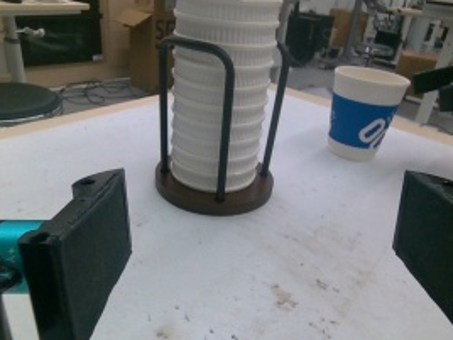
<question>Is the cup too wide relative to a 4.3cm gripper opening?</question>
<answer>Yes</answer>
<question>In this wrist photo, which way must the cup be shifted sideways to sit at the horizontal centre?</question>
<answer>Left</answer>
